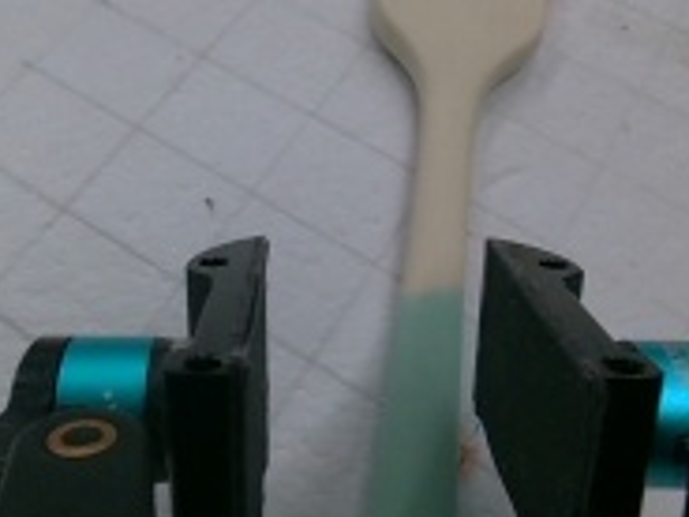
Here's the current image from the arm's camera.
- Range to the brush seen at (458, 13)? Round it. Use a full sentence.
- From where the picture was taken, the brush seen at (458, 13) is about 6 in away.
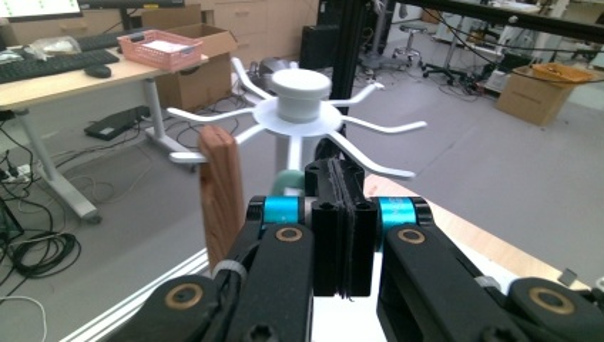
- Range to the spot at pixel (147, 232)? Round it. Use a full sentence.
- From where the picture was taken, the spot at pixel (147, 232) is about 55 in away.
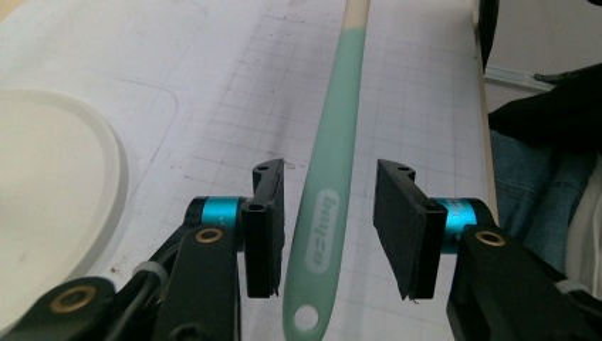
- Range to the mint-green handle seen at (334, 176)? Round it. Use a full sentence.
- From where the picture was taken, the mint-green handle seen at (334, 176) is about 5 in away.
